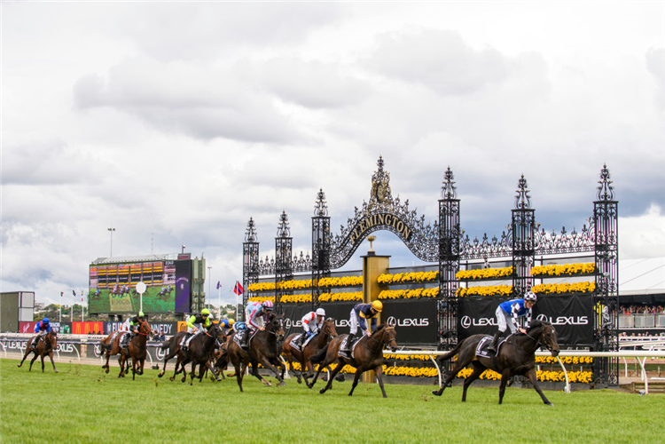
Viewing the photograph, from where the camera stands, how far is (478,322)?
1930 cm

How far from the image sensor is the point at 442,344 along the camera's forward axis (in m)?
20.0

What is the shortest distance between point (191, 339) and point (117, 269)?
129 feet

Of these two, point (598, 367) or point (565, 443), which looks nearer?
point (565, 443)

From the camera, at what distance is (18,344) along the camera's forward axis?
130ft

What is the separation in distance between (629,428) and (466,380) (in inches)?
170

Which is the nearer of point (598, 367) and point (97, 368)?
point (598, 367)

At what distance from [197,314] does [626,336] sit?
18583 millimetres

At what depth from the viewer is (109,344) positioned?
24.3m

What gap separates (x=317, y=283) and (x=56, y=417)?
14478 mm

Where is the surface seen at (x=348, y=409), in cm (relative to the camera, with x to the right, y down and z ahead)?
(23, 276, 1149)

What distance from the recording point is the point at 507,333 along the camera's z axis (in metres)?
16.7

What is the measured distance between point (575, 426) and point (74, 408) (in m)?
6.97

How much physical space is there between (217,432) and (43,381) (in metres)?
11.0

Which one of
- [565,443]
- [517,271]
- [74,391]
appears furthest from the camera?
[517,271]

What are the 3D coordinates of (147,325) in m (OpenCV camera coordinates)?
(-4.74, 2.65, 19.97)

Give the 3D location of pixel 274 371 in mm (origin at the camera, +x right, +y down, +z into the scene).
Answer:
(-1161, 2987, 15586)

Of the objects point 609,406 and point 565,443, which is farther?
point 609,406

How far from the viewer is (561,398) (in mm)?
14289

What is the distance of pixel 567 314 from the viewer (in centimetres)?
1761

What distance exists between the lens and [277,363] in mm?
16016

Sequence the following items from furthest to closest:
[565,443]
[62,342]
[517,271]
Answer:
[62,342] > [517,271] > [565,443]

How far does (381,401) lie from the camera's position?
13008mm
